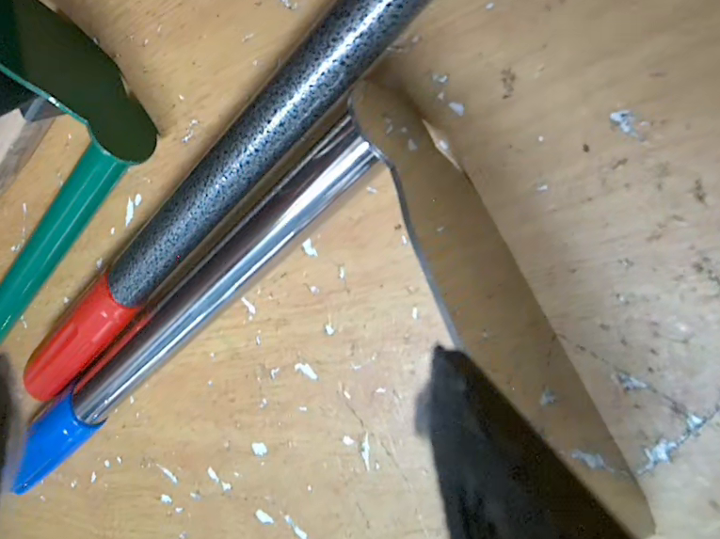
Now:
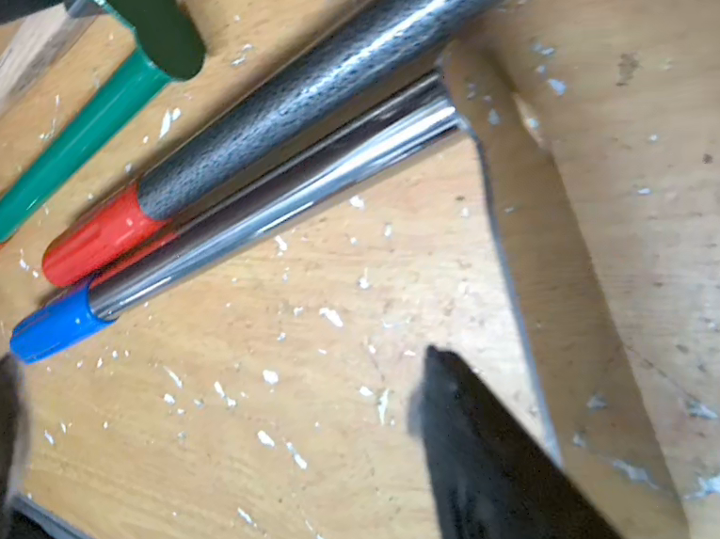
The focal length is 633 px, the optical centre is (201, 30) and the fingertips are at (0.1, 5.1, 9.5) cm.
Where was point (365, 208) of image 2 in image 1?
[318, 254]
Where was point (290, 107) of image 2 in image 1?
[233, 168]
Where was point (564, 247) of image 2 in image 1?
[491, 254]
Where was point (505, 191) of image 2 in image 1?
[432, 212]
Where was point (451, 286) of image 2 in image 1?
[405, 314]
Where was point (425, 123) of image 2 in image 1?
[349, 160]
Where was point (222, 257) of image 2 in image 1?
[197, 332]
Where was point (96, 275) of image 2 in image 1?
[78, 378]
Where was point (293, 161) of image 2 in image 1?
[244, 220]
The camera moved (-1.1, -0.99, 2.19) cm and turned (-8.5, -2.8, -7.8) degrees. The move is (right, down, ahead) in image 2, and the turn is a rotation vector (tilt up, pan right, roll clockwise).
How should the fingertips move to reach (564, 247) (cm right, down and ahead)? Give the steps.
Same point in image 1: (491, 254)
Lens distortion: small
Corrected for the turn = (491, 254) rotated by (8.5, 2.8, 7.8) degrees = (489, 195)
Shift in x = 489 - 564 = -75 px
Pixels from centre = 489 - 201 = 288 px
Depth = (focal length * move right - pixels from centre * move ahead) / shift = (633 * (-1.1) - 288 * 2.19) / (-75) = (-696.3 - 630.72) / (-75) = -1327.02 / (-75) = 17.7 cm
Right of the camera ≈ 10.1 cm
Down from the camera ≈ 5.7 cm
Offset = (right, down, depth) - fingertips = (10.1, 5.7, 17.7) - (0.1, 5.1, 9.5) = (10.0, 0.6, 8.2) cm
Between the fingers? no
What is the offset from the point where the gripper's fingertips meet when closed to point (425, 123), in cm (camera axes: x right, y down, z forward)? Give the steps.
Same point in image 1: (349, 160)
Lens distortion: small
Corrected for the turn = (349, 160) rotated by (8.5, 2.8, 7.8) degrees = (366, 86)
Shift in x = 366 - 425 = -59 px
Pixels from centre = 366 - 201 = 165 px
Depth = (focal length * move right - pixels from centre * move ahead) / shift = (633 * (-1.1) - 165 * 2.19) / (-59) = (-696.3 - 361.35) / (-59) = -1057.65 / (-59) = 17.9 cm
Right of the camera = (x - centre x) * depth / focal length = (425 - 201) * 17.9 / 633 = 6.3 cm
Down from the camera = (y - centre y) * depth / focal length = (123 - 30) * 17.9 / 633 = 2.6 cm
Offset = (right, down, depth) - fingertips = (6.3, 2.6, 17.9) - (0.1, 5.1, 9.5) = (6.2, -2.5, 8.4) cm
Between the fingers? no
